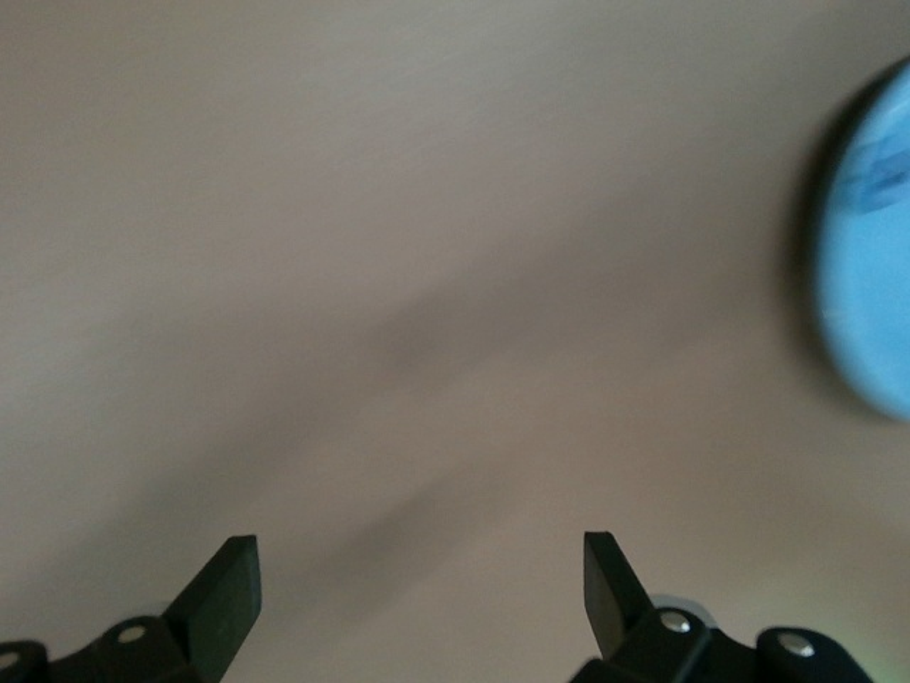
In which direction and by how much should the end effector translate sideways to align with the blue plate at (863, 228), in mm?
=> right: 216
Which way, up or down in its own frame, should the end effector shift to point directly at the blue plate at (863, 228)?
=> up
